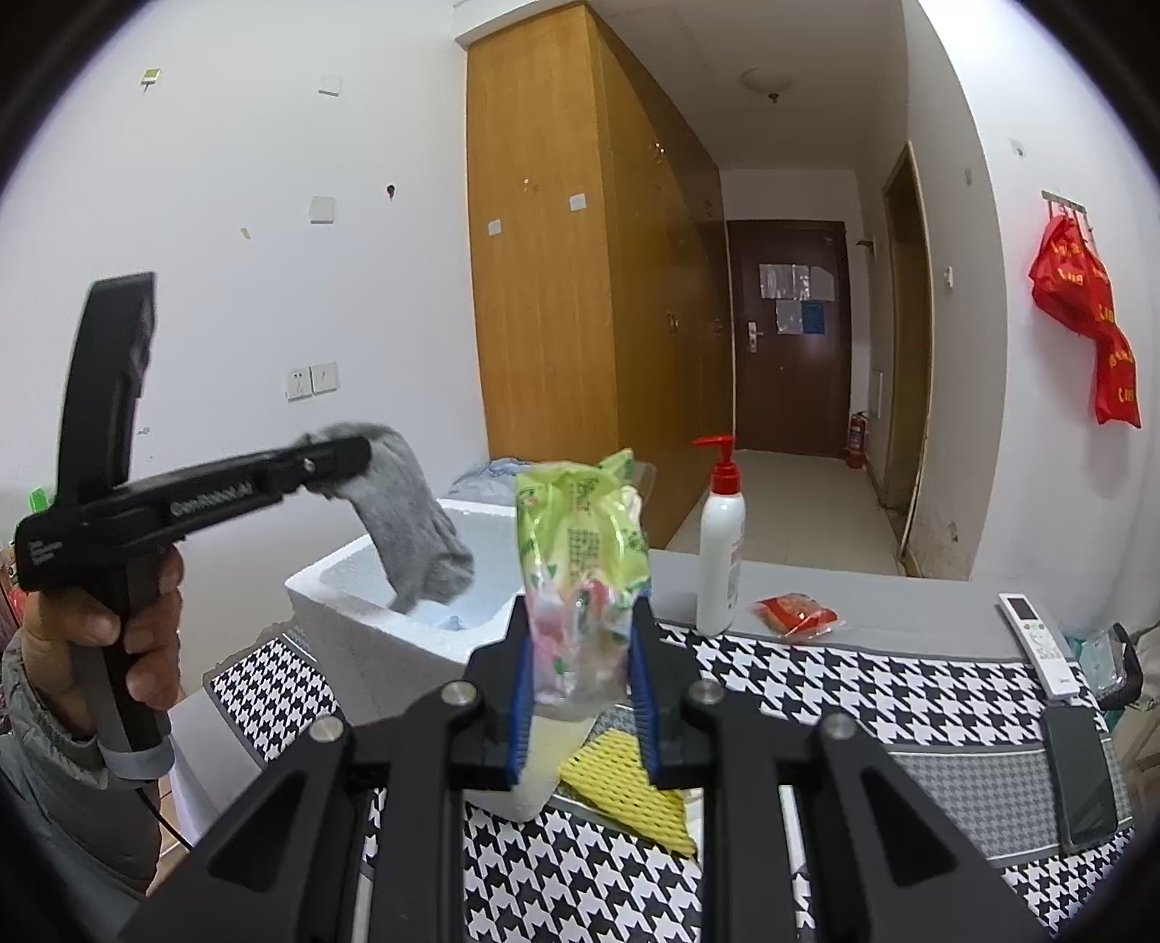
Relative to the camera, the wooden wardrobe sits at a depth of 53.4 in.
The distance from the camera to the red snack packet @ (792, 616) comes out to 15.9 in.
